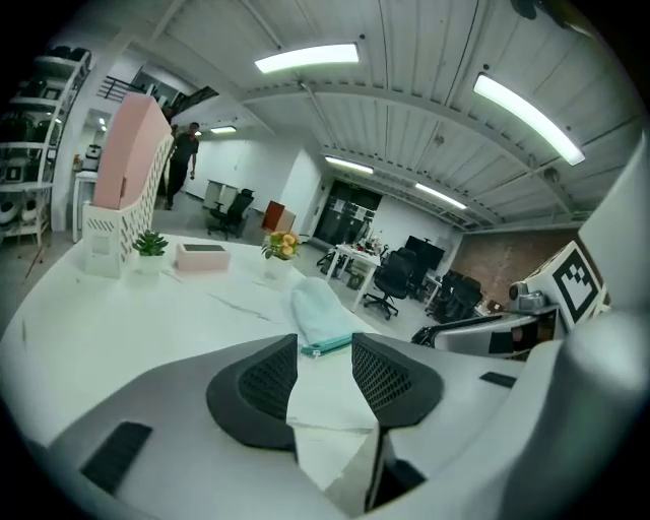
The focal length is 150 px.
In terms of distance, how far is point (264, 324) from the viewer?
263 millimetres

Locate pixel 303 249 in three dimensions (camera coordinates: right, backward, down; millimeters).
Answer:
(-636, -4339, -302)

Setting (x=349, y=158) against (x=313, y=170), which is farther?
(x=313, y=170)

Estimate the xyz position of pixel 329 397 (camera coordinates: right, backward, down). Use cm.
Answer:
(0.6, -16.9, 19.0)

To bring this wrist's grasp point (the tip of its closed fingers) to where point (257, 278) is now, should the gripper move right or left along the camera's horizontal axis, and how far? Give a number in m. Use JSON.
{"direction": "left", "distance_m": 0.200}

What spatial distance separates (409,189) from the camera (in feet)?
11.972

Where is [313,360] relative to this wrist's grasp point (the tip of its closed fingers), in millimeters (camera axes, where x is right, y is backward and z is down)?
(-28, -116, 112)

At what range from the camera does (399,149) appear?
2.436 meters

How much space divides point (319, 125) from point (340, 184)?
2256mm

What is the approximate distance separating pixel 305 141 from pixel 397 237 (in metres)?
3.648

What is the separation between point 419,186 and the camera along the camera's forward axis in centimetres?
283.7

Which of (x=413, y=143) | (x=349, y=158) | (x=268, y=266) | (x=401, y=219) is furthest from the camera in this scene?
(x=401, y=219)

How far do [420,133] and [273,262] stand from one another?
2.897 meters

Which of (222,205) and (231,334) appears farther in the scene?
(222,205)

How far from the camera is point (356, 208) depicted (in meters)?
4.645

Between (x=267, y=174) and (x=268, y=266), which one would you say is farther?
(x=267, y=174)

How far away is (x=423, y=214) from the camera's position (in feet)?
13.532

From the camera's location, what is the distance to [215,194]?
10.153 feet

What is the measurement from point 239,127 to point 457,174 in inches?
214.14

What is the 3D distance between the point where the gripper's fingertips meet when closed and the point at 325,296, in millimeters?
262

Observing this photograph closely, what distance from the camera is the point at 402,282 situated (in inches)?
90.54

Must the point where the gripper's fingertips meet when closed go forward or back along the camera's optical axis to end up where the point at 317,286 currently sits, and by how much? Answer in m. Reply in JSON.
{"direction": "forward", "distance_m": 0.257}

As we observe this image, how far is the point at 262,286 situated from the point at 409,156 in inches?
139.00

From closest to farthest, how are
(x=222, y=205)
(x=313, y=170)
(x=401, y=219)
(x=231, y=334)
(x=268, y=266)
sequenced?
(x=231, y=334), (x=268, y=266), (x=222, y=205), (x=313, y=170), (x=401, y=219)

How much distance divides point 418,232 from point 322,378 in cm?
503.6

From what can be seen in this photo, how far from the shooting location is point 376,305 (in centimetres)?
259.5

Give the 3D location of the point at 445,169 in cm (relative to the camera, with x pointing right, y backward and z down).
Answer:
(231.4, -224.9, -175.6)
